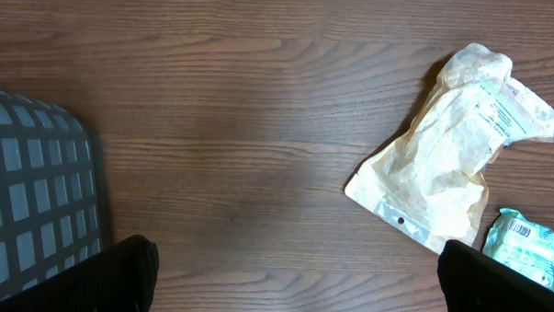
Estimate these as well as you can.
130 millimeters forward along the gripper axis — would that still leave it short of the beige pouch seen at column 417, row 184?
yes

How far left or right of the fingertips is the beige pouch in millimetres? A rough figure will do. Use signs: + is left.
-136

would 400 millimeters of forward travel leave the gripper short of the teal packet
no

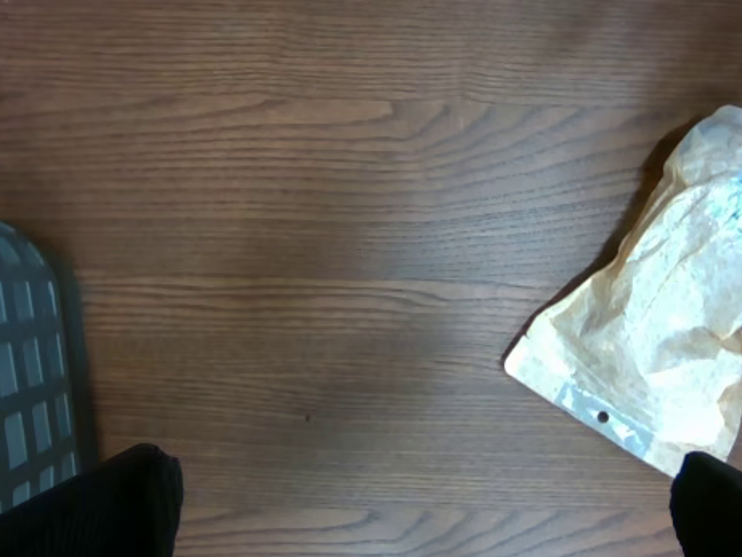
470 millimeters forward along the gripper axis — would that still leave it short of the packet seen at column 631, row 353?
no

How far left or right of the fingertips is the packet in millimetres? A rough figure will do. Positive means left.
-134

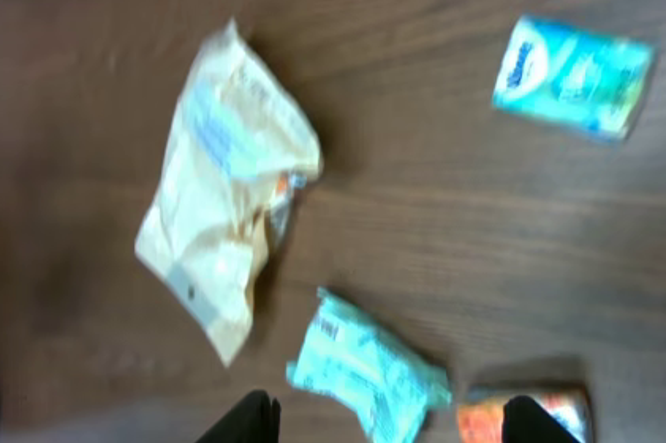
90 millimeters forward along the gripper axis — would that still leave it short of the teal packet seen at column 571, row 83?
yes

How far left or right of the fingertips is the blue-green packet seen at column 356, row 367 in millimetres? A rough figure will do. Positive means left.
34

